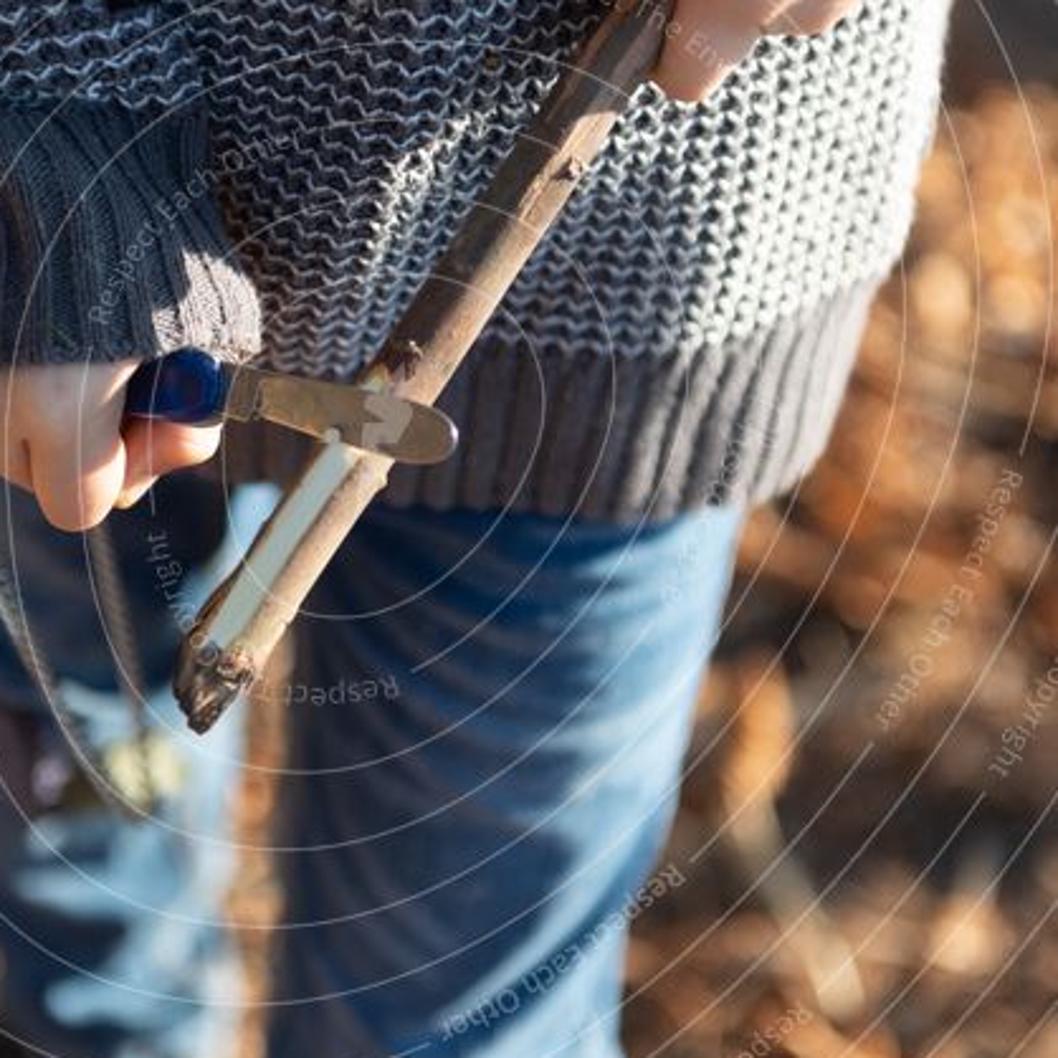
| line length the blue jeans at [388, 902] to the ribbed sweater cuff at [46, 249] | 0.278 m. |
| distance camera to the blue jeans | 0.873 m. |
